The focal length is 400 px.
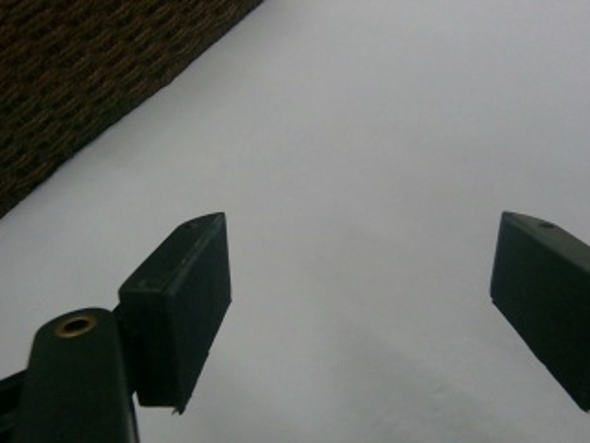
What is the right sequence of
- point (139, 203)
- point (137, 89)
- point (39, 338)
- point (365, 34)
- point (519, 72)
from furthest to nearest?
point (137, 89) → point (365, 34) → point (139, 203) → point (519, 72) → point (39, 338)

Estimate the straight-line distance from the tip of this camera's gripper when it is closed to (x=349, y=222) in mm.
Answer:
112

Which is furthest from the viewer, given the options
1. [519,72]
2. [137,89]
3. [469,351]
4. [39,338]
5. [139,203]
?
[137,89]

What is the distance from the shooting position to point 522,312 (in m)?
0.09

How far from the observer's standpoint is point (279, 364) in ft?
0.63

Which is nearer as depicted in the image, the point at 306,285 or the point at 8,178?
the point at 306,285

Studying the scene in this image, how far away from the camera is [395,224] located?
212mm

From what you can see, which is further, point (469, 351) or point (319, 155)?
point (319, 155)

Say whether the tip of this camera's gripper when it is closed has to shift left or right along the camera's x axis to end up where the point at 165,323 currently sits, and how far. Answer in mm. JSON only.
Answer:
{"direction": "left", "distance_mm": 39}

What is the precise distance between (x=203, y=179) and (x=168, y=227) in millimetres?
40

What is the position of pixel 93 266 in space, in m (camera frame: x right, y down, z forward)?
(-0.128, 0.029, 0.265)

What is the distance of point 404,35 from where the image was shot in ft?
0.96

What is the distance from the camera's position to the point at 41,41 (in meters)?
0.28

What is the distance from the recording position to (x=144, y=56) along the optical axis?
1.074 feet

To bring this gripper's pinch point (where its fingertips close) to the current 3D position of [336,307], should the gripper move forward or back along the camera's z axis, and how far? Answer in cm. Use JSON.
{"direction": "forward", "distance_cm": 8.7}

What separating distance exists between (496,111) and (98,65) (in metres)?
0.28

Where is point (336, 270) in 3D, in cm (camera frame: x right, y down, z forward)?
(2.2, 2.6, 20.9)

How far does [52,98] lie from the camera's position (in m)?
0.30

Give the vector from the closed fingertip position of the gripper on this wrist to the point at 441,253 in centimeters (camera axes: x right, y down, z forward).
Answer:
(5.6, 1.0, 8.4)

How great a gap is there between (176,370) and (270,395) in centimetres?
12.6

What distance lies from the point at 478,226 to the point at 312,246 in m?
0.09

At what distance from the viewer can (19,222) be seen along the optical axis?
0.31 metres

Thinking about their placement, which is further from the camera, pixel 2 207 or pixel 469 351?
pixel 2 207

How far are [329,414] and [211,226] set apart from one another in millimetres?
119

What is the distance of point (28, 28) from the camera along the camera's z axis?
27.4 cm

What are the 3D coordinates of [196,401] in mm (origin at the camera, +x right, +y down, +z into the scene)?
(-47, 87, 197)

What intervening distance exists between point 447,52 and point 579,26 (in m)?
0.08
